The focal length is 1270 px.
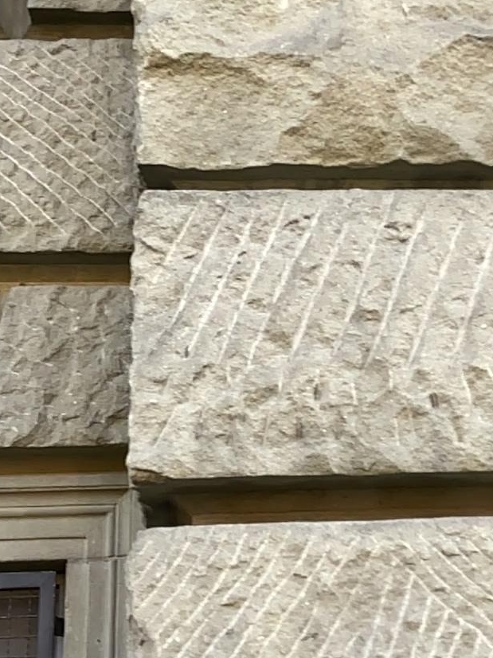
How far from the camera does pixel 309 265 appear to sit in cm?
184

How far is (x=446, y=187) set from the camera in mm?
1909

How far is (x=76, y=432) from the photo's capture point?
2.17 meters

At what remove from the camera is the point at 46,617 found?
2.18 meters

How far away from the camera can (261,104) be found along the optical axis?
1.97 metres

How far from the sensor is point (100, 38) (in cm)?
243

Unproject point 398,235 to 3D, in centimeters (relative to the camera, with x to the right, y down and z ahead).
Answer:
(23, -14, 186)

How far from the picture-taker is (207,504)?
1.82m

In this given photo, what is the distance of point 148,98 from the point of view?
1981 mm

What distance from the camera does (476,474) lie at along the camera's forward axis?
1784 mm
